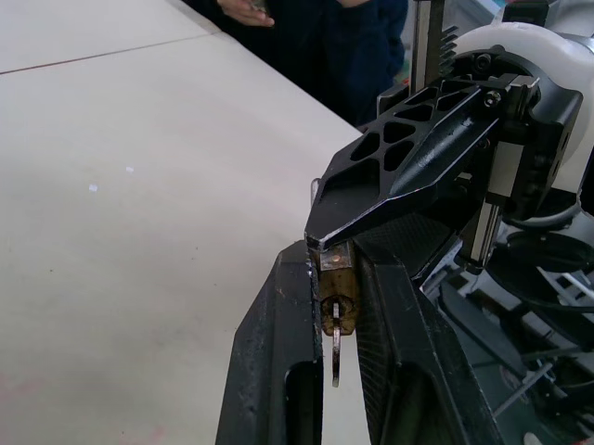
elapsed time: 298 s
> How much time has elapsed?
298 seconds have elapsed.
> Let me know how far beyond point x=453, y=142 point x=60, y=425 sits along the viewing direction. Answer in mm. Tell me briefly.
Around 29 mm, I think.
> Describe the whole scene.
A black gripper reaches over a worn, off-white table and holds a small brass-coloured padlock with a key sticking out of it. Someone in dark clothing is at the far edge of the table, with their hands in view. On the right are more of the robot's parts, with dark chairs or similar furniture behind them.
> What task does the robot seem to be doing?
Gripping a padlock with a key
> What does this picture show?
A black robot gripper holds a small brass-coloured padlock with a key in it above a pale tabletop.
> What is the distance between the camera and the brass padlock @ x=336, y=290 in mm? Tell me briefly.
About 83 mm from the camera.
